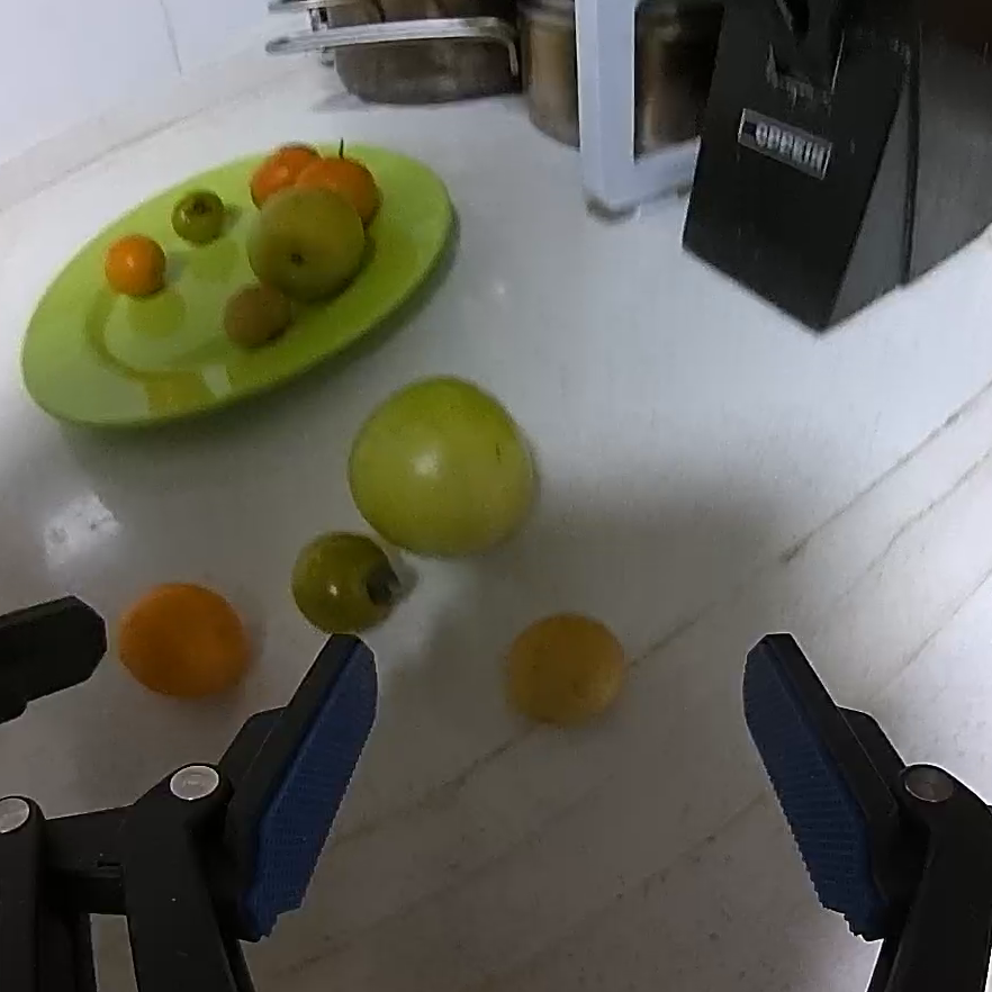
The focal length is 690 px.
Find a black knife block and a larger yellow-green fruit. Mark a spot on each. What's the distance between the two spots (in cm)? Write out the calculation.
Black knife block: pixel (840, 188), depth ~ 21.9 cm
Larger yellow-green fruit: pixel (440, 461), depth ~ 17.1 cm
Gap across the image ~ 16.1 cm
Depth gap = 21.9 - 17.1 = 4.8 cm
Straight-line distance = sqrt(gap across the image**2 + depth gap**2) = sqrt(16.1**2 + 4.8**2) = 16.8 cm
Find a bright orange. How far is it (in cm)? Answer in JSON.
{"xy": [185, 645], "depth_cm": 15.5}
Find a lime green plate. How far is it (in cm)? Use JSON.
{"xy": [102, 360], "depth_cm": 26.0}
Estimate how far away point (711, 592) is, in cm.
19.0
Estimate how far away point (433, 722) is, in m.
0.168
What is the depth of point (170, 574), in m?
0.198
